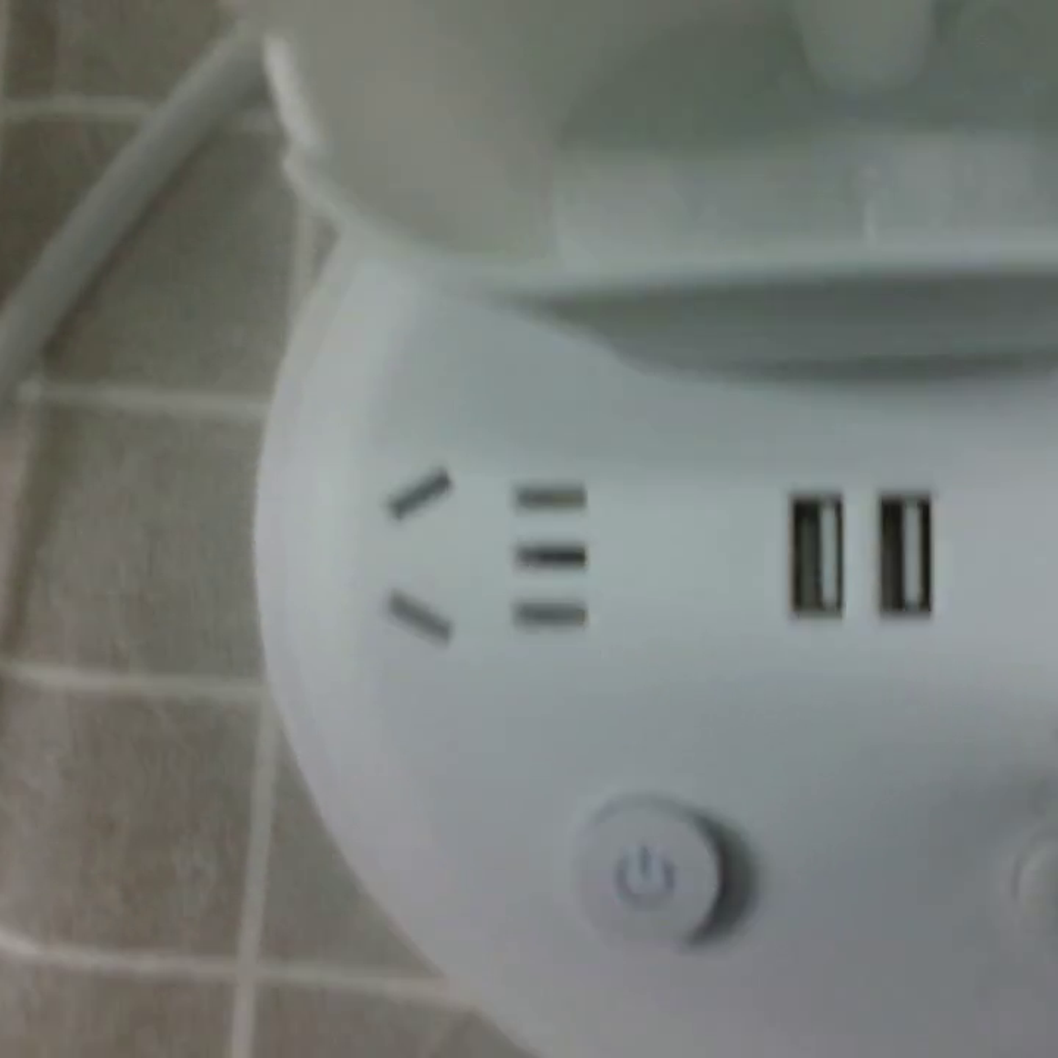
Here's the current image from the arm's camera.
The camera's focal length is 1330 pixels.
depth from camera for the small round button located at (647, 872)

145 mm

